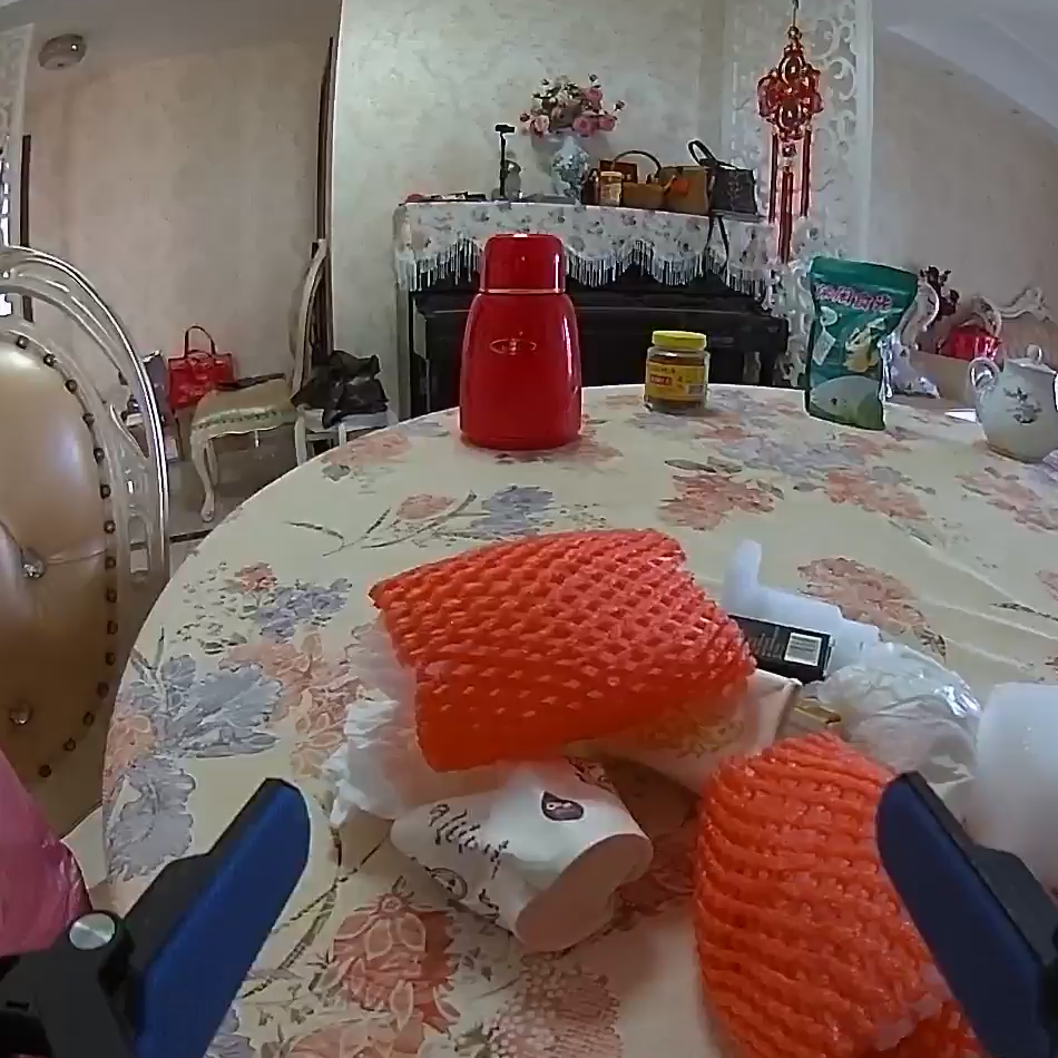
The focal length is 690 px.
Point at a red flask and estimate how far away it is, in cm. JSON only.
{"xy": [519, 344], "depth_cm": 68.2}
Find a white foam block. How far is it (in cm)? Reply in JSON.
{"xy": [1057, 782], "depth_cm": 19.5}
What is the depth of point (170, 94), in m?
2.556
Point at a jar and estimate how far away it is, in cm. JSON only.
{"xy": [681, 354], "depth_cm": 88.9}
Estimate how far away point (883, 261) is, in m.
3.405
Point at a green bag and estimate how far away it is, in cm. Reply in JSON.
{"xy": [860, 299], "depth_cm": 87.6}
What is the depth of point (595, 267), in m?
2.455
